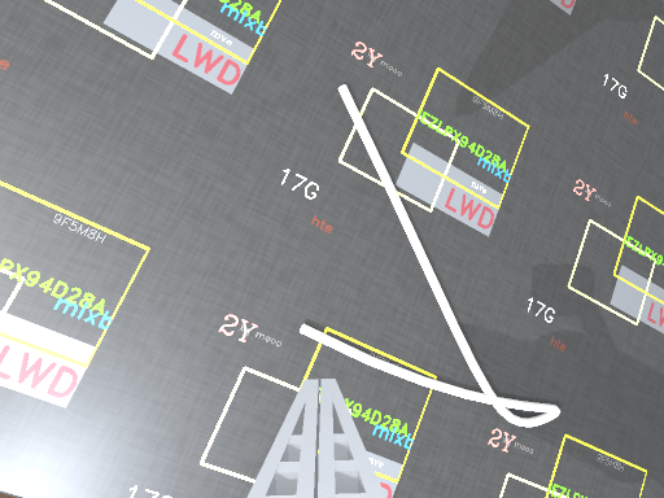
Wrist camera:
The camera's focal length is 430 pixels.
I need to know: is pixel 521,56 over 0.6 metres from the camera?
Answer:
no
